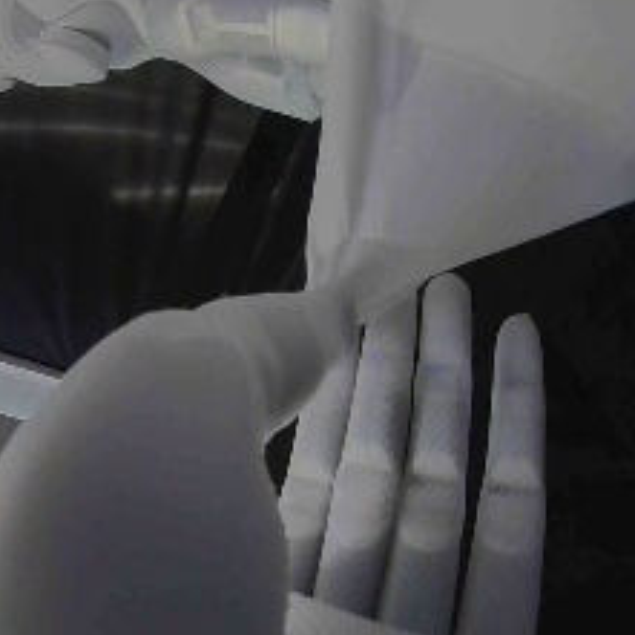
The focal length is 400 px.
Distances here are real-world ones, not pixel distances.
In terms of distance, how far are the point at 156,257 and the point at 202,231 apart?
18.2cm

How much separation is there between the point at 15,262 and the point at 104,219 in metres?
0.380

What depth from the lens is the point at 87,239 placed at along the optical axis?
120.7cm

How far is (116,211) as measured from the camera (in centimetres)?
119.8

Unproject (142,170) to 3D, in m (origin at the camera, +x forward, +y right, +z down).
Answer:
(1.172, -0.548, -0.401)

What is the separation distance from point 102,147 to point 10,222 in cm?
40.7

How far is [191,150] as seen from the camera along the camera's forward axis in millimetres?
1189

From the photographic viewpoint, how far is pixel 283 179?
126.0 centimetres

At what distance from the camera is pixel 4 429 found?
1.093 m

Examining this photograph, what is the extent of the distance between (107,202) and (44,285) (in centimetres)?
37.5

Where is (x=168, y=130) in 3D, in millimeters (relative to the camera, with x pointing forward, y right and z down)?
(1143, -446, -487)

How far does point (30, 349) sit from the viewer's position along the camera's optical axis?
1.314 m

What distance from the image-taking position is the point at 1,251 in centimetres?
110.8

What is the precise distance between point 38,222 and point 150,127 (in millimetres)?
479

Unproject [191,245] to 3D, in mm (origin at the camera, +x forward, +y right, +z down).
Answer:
(1324, -433, -210)

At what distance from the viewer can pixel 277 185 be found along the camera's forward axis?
1280 mm

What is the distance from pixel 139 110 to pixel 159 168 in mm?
165

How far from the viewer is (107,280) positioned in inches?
50.78
